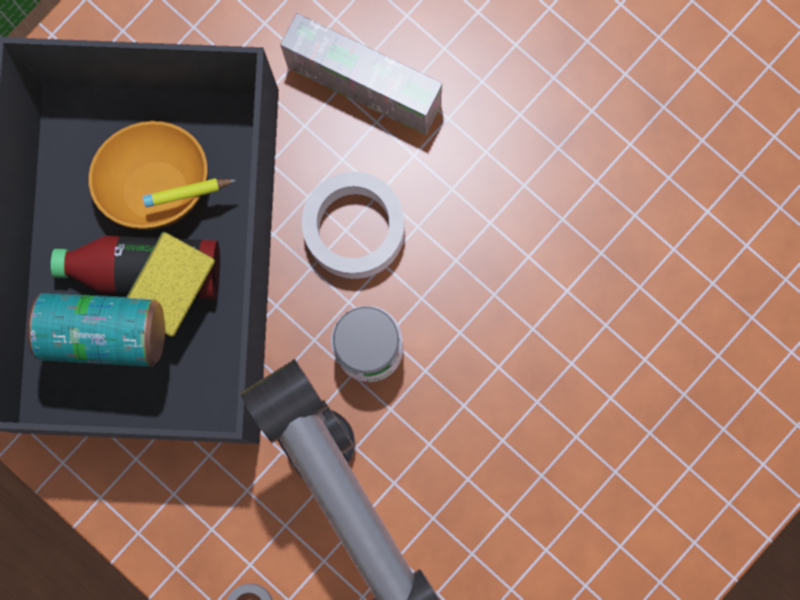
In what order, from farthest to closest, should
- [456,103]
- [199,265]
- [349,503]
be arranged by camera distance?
[456,103]
[199,265]
[349,503]

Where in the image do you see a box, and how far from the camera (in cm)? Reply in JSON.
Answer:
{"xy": [361, 73], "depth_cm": 166.1}

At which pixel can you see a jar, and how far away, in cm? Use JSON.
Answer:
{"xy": [367, 343], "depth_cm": 162.0}

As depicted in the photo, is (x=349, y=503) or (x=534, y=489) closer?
(x=349, y=503)

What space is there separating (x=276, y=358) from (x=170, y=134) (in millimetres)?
262

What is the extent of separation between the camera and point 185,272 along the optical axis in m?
1.640

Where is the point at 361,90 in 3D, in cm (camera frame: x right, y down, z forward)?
(-4.0, -21.7, 168.7)

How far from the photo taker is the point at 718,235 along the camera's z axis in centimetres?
172.8

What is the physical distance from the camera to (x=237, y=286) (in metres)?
1.727

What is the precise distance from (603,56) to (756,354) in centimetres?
35.7

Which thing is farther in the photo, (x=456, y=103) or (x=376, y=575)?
(x=456, y=103)

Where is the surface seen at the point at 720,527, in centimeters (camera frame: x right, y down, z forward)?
(33.2, 23.6, 169.2)

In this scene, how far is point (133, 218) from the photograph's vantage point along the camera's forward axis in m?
1.711

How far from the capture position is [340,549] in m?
1.696

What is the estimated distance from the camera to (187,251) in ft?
5.373

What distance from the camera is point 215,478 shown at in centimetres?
170.7

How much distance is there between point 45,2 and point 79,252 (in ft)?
3.677

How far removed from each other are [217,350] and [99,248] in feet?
0.536

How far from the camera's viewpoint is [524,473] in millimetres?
1702
